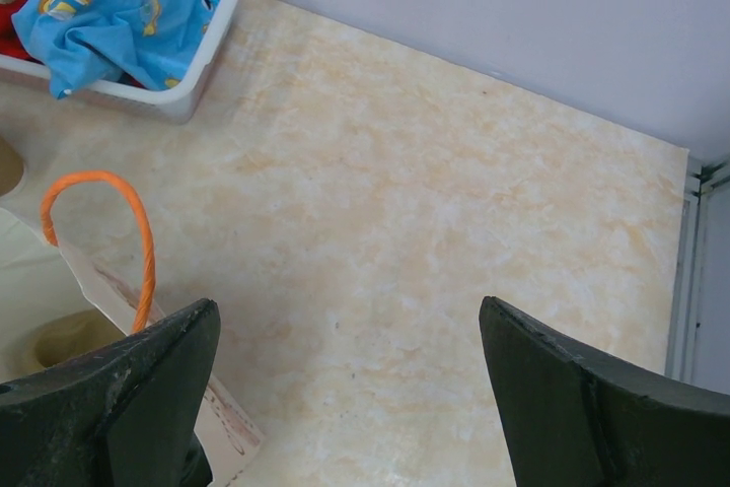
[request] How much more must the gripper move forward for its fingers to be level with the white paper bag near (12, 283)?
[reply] 10.4 centimeters
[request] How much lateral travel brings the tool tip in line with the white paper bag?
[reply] Left: 25.0 centimeters
